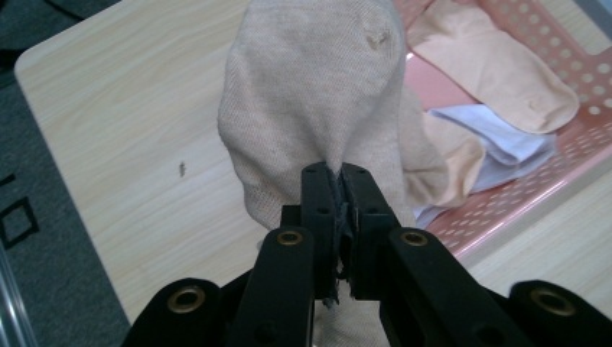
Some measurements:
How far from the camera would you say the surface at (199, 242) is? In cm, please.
30.7 cm
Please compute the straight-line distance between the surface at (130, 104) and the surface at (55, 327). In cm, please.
92.9 cm
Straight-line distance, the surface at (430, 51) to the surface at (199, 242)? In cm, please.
31.2 cm
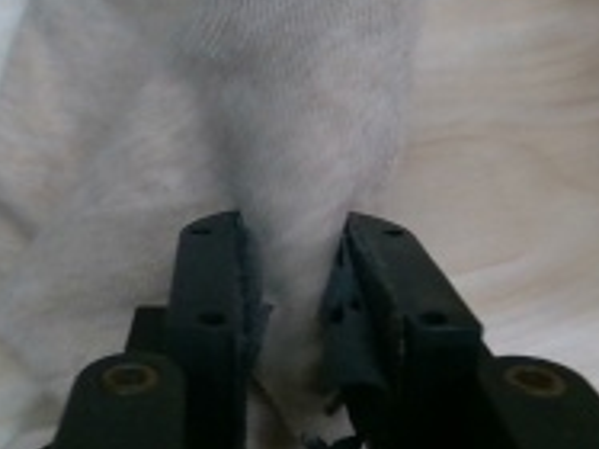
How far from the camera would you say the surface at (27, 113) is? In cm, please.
11.3 cm
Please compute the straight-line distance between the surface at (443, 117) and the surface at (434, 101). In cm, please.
0.4 cm
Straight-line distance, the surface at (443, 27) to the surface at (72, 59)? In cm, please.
8.6 cm
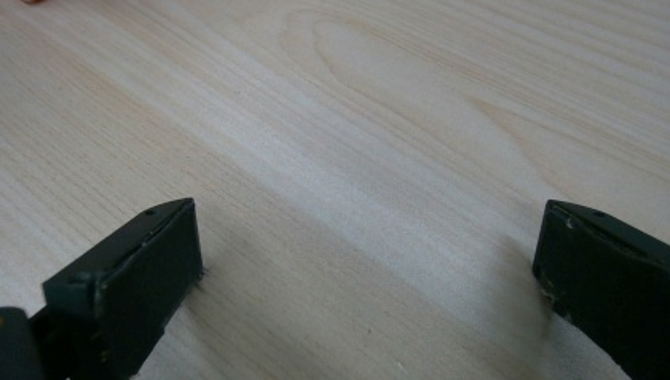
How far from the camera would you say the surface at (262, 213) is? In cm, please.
11.0 cm
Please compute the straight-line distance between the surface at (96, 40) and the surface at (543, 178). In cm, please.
18.4 cm
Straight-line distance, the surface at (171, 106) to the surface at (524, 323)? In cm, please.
13.7 cm
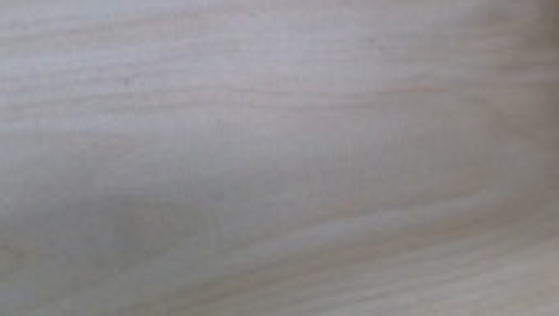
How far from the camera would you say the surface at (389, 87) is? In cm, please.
19.0 cm
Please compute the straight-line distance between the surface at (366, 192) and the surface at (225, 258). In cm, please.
3.9 cm
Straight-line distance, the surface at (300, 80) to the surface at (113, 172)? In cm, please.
5.3 cm
